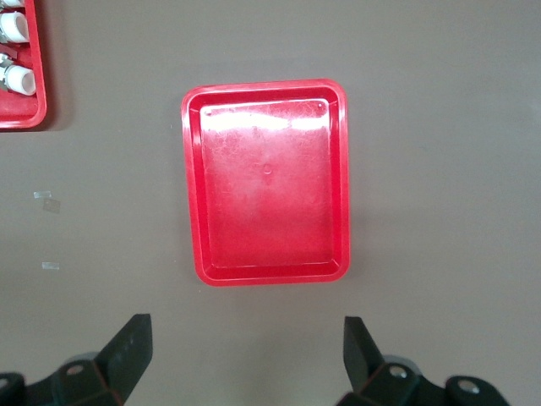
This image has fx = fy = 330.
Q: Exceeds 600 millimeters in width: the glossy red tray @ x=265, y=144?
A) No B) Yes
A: A
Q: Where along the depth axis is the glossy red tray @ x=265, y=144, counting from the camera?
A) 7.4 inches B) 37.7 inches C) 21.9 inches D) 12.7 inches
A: C
